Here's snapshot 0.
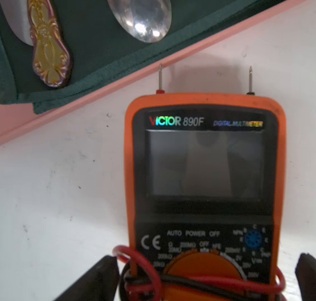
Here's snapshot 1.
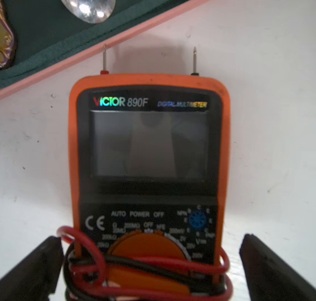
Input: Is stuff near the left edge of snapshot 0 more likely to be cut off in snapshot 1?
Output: yes
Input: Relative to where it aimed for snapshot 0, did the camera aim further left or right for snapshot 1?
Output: right
